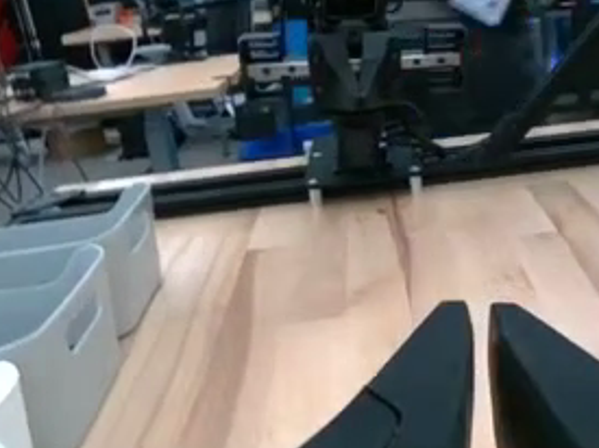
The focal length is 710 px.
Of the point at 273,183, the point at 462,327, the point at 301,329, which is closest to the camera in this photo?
the point at 462,327

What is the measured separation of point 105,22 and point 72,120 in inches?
120.90

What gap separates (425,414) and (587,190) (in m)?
0.652

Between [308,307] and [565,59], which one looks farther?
[565,59]

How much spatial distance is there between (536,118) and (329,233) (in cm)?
25.7

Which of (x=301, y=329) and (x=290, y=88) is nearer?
(x=301, y=329)

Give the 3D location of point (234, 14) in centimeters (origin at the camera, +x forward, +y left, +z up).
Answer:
(322.3, 27.8, 93.9)

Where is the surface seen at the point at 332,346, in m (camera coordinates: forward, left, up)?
(0.471, -0.023, -0.081)

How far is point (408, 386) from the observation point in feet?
0.248

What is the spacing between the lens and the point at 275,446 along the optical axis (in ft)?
1.270

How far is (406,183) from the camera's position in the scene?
2.442 feet

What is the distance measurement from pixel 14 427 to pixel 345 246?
0.341 metres

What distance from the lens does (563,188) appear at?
0.676m

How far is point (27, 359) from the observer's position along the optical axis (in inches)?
14.93

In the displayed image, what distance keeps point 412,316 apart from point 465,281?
62mm

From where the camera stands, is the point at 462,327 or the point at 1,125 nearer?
the point at 462,327

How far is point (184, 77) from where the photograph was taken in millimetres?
2257

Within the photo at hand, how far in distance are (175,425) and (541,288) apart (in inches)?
10.48

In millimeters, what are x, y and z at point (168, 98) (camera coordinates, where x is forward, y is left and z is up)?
(2015, 347, 344)

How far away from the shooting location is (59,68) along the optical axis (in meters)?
2.251

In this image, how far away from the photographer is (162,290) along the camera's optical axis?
608 millimetres

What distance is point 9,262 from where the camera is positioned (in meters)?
0.504

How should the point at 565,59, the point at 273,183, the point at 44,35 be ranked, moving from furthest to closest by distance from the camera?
the point at 44,35 > the point at 273,183 > the point at 565,59
